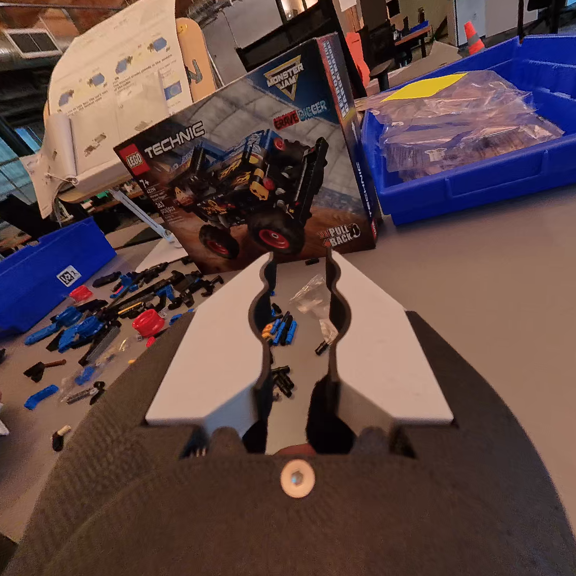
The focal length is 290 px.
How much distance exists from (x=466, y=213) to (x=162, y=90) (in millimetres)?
486

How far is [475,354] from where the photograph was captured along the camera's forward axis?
0.174 meters

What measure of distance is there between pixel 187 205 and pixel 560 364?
366 millimetres

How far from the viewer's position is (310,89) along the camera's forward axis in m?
0.224

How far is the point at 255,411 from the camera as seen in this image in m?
0.074

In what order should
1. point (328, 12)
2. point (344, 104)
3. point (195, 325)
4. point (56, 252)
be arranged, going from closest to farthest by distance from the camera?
point (195, 325) < point (344, 104) < point (56, 252) < point (328, 12)

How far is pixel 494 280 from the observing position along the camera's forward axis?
0.209 meters

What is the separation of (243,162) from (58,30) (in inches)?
281.01

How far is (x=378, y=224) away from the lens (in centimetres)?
32.8

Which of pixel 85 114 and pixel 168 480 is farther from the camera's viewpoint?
pixel 85 114

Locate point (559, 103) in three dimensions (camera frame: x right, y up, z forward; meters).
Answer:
(0.295, 0.200, 0.289)

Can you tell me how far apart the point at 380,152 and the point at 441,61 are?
1.920 metres

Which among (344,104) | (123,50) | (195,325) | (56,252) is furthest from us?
(56,252)

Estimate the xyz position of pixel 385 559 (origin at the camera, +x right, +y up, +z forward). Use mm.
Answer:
(14, -39, 41)

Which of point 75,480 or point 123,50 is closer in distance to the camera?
point 75,480

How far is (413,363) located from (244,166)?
27.0 centimetres

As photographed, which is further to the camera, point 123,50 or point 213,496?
point 123,50

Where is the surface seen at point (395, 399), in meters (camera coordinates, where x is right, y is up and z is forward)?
(0.025, -0.026, 0.066)

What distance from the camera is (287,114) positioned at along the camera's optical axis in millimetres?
243

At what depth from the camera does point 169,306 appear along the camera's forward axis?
15.29 inches

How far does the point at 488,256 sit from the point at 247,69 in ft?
4.387

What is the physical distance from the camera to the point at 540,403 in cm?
14.1

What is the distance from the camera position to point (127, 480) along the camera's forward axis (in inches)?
2.15
